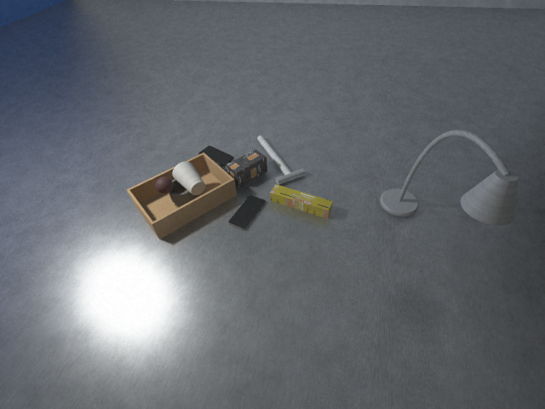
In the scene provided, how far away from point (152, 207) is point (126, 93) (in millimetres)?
937

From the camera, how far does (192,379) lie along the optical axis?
701 millimetres

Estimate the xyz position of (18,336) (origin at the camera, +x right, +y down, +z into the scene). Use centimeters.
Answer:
(-64.5, 33.4, 78.6)

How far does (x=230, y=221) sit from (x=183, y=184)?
197mm

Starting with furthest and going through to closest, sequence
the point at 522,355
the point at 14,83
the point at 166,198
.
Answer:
the point at 14,83
the point at 166,198
the point at 522,355

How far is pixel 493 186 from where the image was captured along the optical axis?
627mm

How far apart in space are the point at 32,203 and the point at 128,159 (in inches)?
14.20

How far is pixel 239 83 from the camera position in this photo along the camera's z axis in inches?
66.96

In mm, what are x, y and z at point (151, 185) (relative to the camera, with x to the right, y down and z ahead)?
(-423, -67, 1080)

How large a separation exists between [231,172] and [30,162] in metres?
0.876

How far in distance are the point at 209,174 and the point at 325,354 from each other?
749 millimetres

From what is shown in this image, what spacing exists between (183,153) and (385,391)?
41.88 inches

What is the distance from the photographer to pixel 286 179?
1.122m

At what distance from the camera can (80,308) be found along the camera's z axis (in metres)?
0.830

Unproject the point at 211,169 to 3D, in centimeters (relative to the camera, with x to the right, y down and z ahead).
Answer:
(-22.9, -13.0, 116.5)

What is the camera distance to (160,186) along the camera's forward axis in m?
1.009

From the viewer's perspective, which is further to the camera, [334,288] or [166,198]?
[166,198]

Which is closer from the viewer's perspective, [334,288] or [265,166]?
[334,288]

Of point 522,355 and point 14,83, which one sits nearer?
point 522,355

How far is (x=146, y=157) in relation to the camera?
4.195 feet

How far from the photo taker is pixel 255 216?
1.021 m

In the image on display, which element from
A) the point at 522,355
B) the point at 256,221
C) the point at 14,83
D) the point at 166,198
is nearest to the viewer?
the point at 522,355

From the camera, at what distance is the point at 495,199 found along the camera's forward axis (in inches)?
24.79
